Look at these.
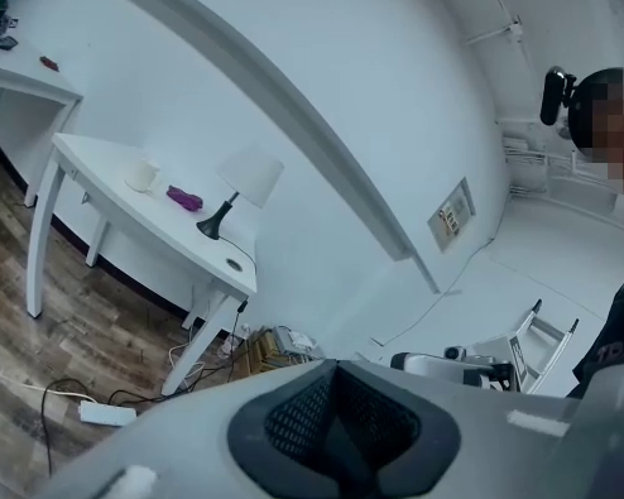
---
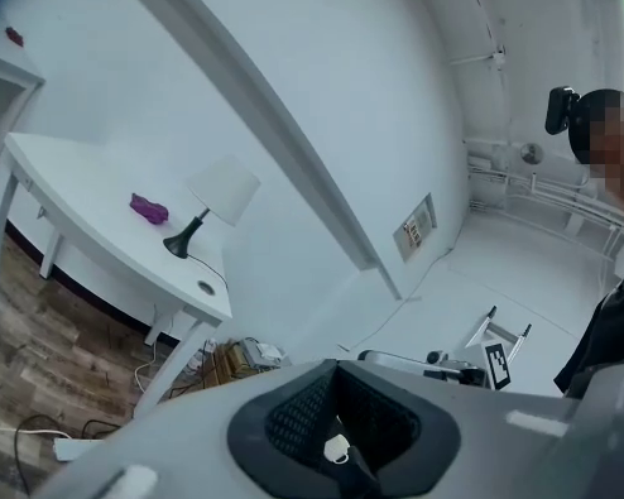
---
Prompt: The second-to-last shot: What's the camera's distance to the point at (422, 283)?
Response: 154.7 cm

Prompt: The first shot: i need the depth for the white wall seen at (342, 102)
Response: 84.3 cm

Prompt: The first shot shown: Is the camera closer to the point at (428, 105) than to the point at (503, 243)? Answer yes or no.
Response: yes

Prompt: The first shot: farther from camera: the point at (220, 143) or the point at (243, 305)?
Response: the point at (220, 143)

